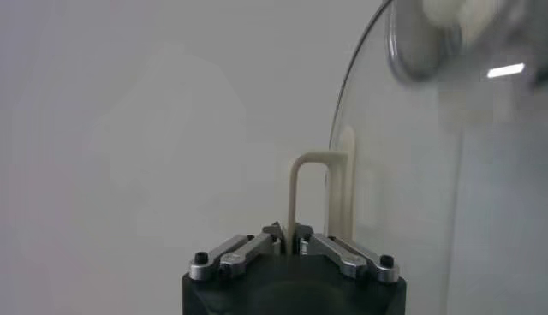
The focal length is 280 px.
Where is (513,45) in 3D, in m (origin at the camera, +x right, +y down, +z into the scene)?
(0.148, -0.070, 0.173)

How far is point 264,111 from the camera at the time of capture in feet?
1.797

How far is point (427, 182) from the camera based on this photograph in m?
0.525

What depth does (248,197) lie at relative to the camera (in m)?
0.559

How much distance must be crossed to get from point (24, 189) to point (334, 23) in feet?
2.372

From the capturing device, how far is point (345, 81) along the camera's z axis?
1.759 feet

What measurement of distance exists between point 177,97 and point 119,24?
0.600 ft

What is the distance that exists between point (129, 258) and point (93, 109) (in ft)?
1.032

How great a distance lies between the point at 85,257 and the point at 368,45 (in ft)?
2.365

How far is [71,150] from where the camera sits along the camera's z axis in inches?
22.86

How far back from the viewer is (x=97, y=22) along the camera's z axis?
55.6cm

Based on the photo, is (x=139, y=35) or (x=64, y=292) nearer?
(x=139, y=35)

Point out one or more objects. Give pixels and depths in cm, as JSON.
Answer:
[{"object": "handle", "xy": [309, 185], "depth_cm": 54.9}]

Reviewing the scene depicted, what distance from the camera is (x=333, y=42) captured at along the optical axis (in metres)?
0.531

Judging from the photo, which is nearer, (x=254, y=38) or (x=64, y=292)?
(x=254, y=38)

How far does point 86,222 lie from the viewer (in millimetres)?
587

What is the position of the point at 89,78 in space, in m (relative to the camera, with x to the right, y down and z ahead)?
(-0.378, -0.163, 0.568)
